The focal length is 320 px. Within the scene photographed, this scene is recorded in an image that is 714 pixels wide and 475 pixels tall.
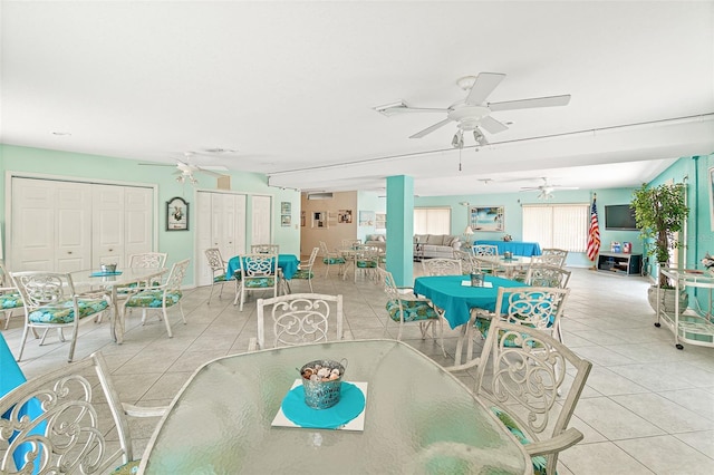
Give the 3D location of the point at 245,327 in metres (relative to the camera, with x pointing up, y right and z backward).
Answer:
(-1.12, -1.39, -4.02)

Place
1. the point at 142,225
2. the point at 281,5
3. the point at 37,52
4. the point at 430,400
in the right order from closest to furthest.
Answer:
the point at 430,400 → the point at 281,5 → the point at 37,52 → the point at 142,225

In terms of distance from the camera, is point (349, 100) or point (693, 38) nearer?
point (693, 38)

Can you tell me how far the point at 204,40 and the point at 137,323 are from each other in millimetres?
3718

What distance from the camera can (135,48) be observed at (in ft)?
7.18

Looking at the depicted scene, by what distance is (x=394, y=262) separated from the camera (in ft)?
20.3

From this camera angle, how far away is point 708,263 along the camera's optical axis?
11.0 feet

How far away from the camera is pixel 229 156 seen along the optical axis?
5.65 meters

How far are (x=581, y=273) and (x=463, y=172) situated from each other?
5869 millimetres

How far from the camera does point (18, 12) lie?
1.83 meters

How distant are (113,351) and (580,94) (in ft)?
16.9

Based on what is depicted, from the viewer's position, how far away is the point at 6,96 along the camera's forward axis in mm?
3002

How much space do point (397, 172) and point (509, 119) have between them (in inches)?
96.3

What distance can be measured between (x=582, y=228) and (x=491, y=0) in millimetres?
10334

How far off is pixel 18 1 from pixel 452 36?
2.44 m

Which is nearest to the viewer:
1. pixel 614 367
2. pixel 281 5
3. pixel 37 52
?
pixel 281 5

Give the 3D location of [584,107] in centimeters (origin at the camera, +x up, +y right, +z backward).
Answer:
(131, 228, -324)

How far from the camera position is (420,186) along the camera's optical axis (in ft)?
31.2

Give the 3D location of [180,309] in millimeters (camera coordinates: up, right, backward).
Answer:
(-1007, -2474, -4500)

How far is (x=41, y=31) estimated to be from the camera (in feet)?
6.57

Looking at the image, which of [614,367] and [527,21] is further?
[614,367]

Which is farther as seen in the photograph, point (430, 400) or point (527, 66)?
point (527, 66)

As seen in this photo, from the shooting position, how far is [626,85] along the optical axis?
2.72 metres
